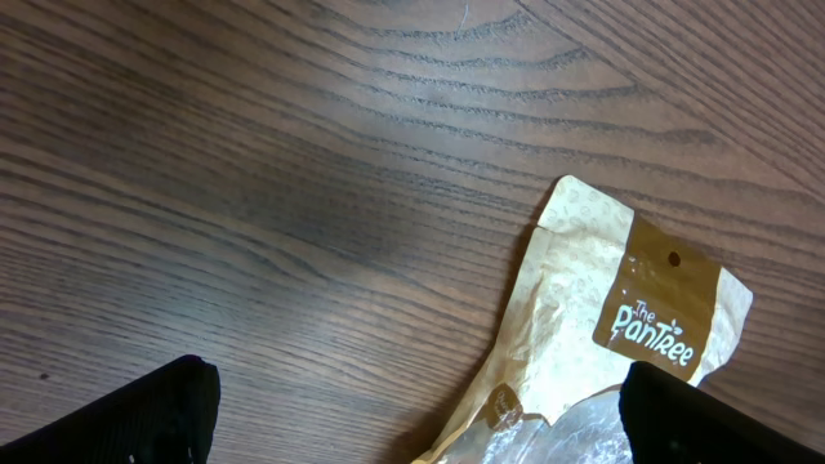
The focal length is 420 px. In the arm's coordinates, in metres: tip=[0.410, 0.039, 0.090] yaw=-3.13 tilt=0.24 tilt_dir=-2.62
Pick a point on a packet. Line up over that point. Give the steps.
Packet: at (623, 298)
Where the gripper would land: (366, 236)
Offset right in the image ≈ 0.117 m
Offset up in the image ≈ -0.030 m
Image right, in the arm's axes = (cos(yaw), sin(yaw)) = (cos(-3.13), sin(-3.13)) = (-1.000, -0.012)
Image up, in the arm's axes = (-sin(yaw), cos(yaw)) = (0.012, -1.000)
Move = offset right × image right + offset up × image up = 0.117 × (-1.000, -0.012) + (-0.030) × (0.012, -1.000) = (-0.117, 0.029) m
Goal = tip + move = (0.410, 0.039) + (-0.117, 0.029) = (0.293, 0.068) m
Distance to move = √((-0.117)² + 0.029²) = 0.121 m
Lined up before the move (within 0.02 m)? 0.121 ≥ 0.02, so no
